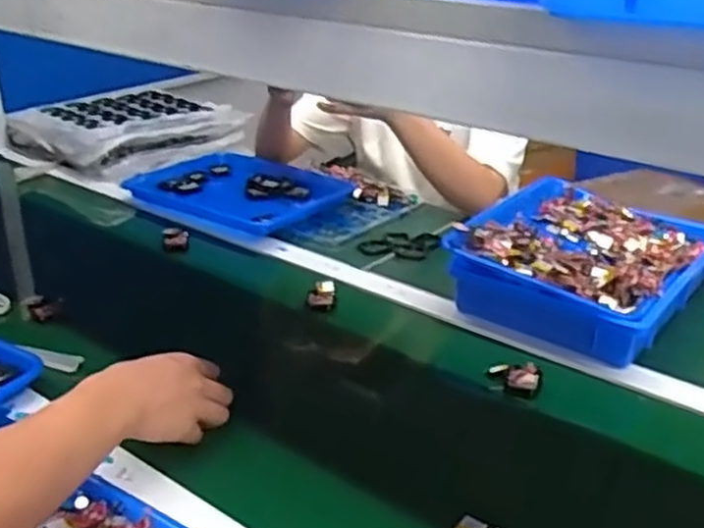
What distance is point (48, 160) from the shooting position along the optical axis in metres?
1.32

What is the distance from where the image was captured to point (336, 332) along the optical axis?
4.057ft

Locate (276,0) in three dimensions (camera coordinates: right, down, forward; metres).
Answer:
(-0.040, -0.141, 0.409)

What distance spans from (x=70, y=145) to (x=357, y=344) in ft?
1.97

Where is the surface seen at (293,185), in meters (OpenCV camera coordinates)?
(-0.093, -0.124, 1.204)

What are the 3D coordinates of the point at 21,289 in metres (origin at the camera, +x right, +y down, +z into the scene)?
(-0.690, 0.052, 1.587)

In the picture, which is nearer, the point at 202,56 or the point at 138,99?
the point at 202,56

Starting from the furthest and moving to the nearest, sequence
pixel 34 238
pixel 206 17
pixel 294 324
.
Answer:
1. pixel 34 238
2. pixel 294 324
3. pixel 206 17

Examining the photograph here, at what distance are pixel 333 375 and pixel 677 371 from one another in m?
0.74

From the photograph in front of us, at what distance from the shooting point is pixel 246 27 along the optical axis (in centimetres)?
43.3

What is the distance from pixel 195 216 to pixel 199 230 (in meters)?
0.06

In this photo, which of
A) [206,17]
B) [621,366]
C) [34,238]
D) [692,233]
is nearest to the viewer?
[206,17]

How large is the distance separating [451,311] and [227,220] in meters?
0.38

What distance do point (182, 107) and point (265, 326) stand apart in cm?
49.0

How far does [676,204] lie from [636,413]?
1.82 metres

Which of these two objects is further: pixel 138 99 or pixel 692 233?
pixel 138 99

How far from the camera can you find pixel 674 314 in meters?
0.90

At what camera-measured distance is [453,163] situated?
1.10 metres

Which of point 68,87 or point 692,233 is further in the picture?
point 68,87

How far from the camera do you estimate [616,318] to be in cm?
78.4

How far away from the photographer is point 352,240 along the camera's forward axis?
1081 millimetres

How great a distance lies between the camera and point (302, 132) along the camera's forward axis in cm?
133.4

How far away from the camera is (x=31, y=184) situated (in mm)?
1324
